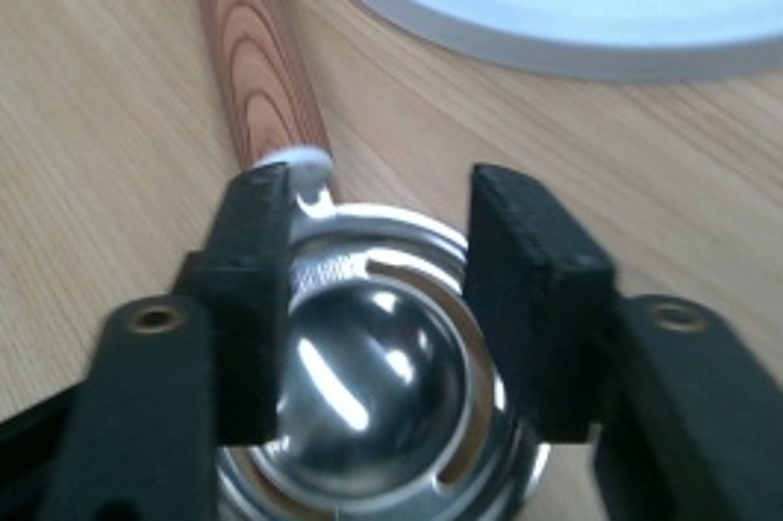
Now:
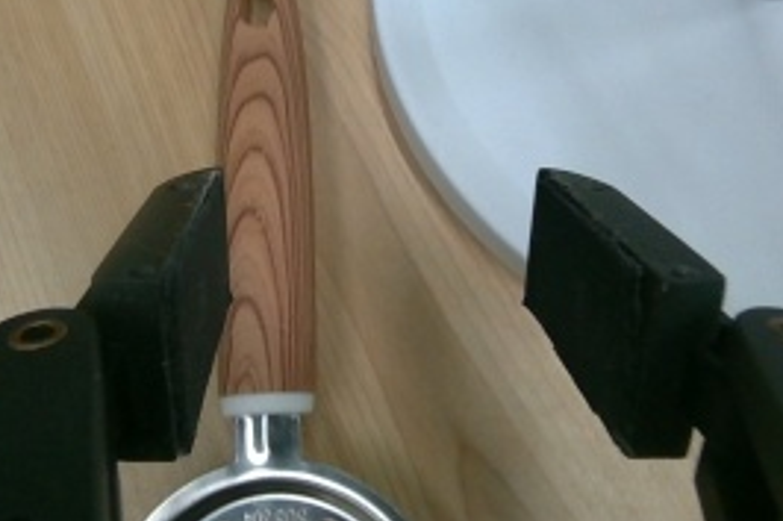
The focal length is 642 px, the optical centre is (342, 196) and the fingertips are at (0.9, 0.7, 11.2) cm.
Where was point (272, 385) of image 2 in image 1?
[293, 143]
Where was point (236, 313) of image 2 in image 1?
[248, 103]
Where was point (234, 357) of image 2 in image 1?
[253, 133]
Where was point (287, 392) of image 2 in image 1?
[307, 148]
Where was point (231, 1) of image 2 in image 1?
out of view
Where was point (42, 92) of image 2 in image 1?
[46, 54]
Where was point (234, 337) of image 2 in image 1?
[250, 120]
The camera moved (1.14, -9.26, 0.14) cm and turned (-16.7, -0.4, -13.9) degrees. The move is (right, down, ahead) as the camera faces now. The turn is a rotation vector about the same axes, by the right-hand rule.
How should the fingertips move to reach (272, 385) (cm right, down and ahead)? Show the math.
Same point in image 1: (293, 143)
Lens distortion: small
With the camera's turn undone = (293, 143) rotated by (16.7, 0.4, 13.9) degrees = (333, -65)
Parallax in y = -65 - 385 = -450 px
Pixels from centre = -65 - 196 = -261 px
Depth = (focal length * move down - pixels from centre * move ahead) / parallax = (642 * (-9.26) - (-261) * 0.14) / (-450) = (-5944.92 - (-36.54)) / (-450) = -5908.38 / (-450) = 13.1 cm
Right of the camera = (x - centre x) * depth / focal length = (272 - 342) * 13.1 / 642 = -1.4 cm
Down from the camera = (y - centre y) * depth / focal length = (385 - 196) * 13.1 / 642 = 3.9 cm
From the fingertips = (right, down, depth) - fingertips = (-1.4, 3.9, 13.1) - (0.9, 0.7, 11.2) = (-2.3, 3.2, 1.9) cm
Would closing now pinch that exact spot? no
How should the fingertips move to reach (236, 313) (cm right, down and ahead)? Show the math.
Same point in image 1: (248, 103)
Lens distortion: small
With the camera's turn undone = (248, 103) rotated by (16.7, 0.4, 13.9) degrees = (295, -123)
Parallax in y = -123 - 313 = -436 px
Pixels from centre = -123 - 196 = -319 px
Depth = (focal length * move down - pixels from centre * move ahead) / parallax = (642 * (-9.26) - (-319) * 0.14) / (-436) = (-5944.92 - (-44.66)) / (-436) = -5900.26 / (-436) = 13.5 cm
Right of the camera = (x - centre x) * depth / focal length = (236 - 342) * 13.5 / 642 = -2.2 cm
Down from the camera = (y - centre y) * depth / focal length = (313 - 196) * 13.5 / 642 = 2.5 cm
From the fingertips = (right, down, depth) - fingertips = (-2.2, 2.5, 13.5) - (0.9, 0.7, 11.2) = (-3.1, 1.8, 2.3) cm
Would closing now pinch that exact spot? no
